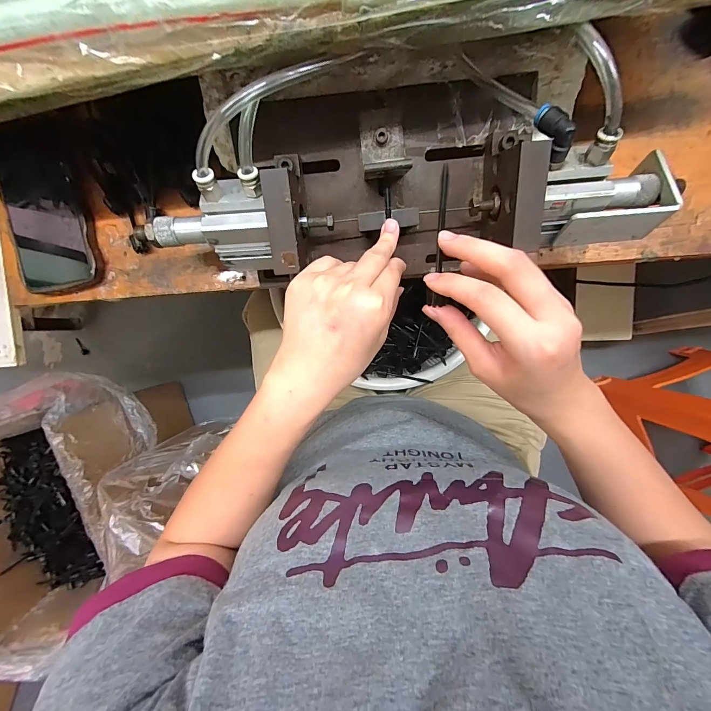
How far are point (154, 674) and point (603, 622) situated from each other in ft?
0.70

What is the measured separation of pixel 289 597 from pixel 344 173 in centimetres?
30.5

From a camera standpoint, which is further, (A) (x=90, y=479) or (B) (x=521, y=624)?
(A) (x=90, y=479)

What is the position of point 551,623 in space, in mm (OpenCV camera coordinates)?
(88, 121, 149)

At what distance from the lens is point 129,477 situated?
0.64m

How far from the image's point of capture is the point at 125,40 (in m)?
0.19

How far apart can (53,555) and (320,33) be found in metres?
1.11

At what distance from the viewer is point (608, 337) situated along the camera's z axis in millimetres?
877

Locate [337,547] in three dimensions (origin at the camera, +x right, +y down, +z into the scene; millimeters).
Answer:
(-10, 109, 187)

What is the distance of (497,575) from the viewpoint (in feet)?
0.54

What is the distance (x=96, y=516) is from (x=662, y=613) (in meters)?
0.83

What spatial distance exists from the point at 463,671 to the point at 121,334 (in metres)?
1.25

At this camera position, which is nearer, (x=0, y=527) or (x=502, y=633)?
(x=502, y=633)

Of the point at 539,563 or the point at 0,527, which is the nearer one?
the point at 539,563

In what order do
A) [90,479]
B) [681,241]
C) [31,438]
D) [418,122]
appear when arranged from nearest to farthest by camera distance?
[418,122] → [681,241] → [90,479] → [31,438]

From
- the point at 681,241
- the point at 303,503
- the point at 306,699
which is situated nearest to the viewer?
the point at 306,699

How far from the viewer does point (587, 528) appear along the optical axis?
18.8cm

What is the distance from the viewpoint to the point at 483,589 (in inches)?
6.30

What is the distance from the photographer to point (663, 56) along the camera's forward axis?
31.0cm

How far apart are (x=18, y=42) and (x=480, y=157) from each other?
313mm

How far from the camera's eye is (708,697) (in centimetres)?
12.7

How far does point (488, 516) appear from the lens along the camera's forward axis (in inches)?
7.62

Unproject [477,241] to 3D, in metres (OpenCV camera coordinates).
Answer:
(0.073, -0.068, 0.197)
